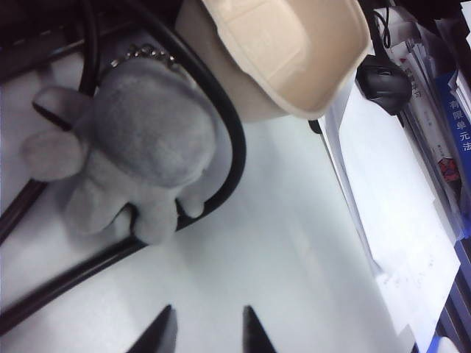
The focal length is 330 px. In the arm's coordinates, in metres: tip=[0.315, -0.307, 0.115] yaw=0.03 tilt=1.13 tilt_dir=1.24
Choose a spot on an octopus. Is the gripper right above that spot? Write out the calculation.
Octopus: pixel (140, 147)
Going straight down, the gripper lands at: (103, 329)
Error right in the image ≈ -0.021 m, ignoring height (the point only appears right of the landing spot because of the viewpoint)
Error up in the image ≈ 0.059 m
Image right, in the arm's axes = (cos(yaw), sin(yaw)) = (cos(0.03), sin(0.03)) = (1.000, 0.030)
Image up, in the arm's axes = (-sin(yaw), cos(yaw)) = (-0.030, 1.000)
Move = error right · image right + error up · image up = -0.021 · (1.000, 0.030) + 0.059 · (-0.030, 1.000) = (-0.023, 0.058) m
New position = tip + move = (0.315, -0.307) + (-0.023, 0.058) = (0.292, -0.249) m
Length of the move = √((-0.023)² + 0.058²) = 0.062 m
Lined up (within 0.02 m)? 0.062 ≥ 0.02, so no
